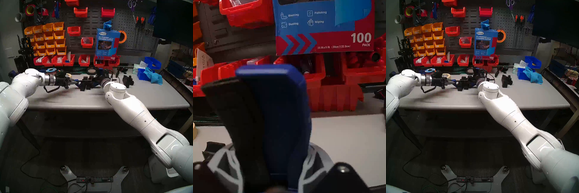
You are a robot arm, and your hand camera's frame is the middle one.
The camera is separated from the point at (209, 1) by 0.368 m.
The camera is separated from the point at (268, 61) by 0.418 m.
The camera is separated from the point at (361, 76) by 0.298 m.
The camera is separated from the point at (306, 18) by 0.250 m.
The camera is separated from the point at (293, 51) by 0.274 m.
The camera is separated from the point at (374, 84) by 0.534 m.
